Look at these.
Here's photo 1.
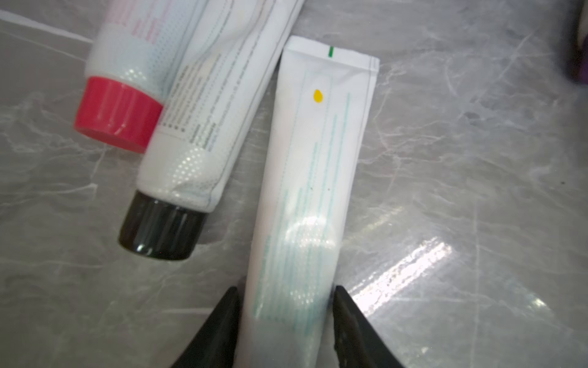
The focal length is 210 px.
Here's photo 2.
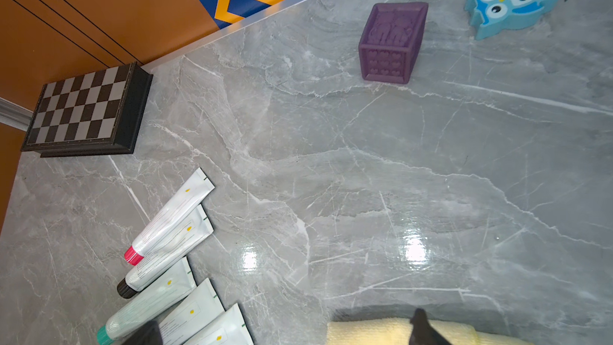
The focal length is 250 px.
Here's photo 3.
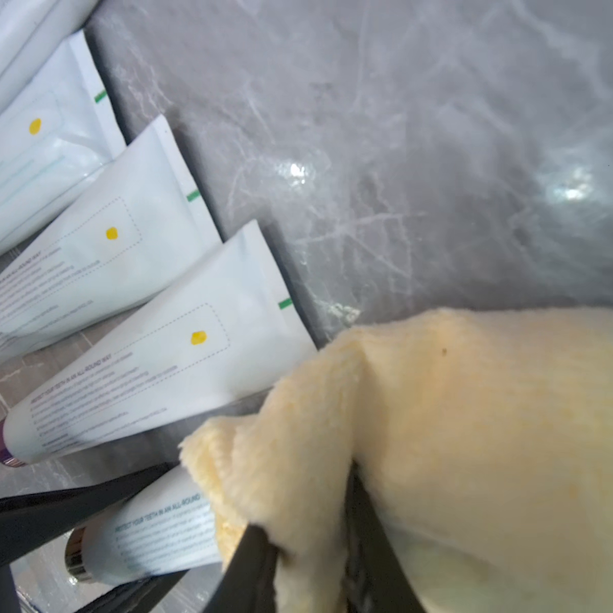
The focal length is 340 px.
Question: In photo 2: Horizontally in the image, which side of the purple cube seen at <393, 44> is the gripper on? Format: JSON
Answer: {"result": "left"}

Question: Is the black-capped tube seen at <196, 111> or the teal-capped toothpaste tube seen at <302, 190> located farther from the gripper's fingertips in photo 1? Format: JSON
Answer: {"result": "black-capped tube"}

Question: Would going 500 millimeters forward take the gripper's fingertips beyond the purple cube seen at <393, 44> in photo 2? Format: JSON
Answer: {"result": true}

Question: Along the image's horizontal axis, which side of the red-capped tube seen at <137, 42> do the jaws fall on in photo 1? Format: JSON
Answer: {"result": "right"}

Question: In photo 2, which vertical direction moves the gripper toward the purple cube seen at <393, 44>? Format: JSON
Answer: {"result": "up"}

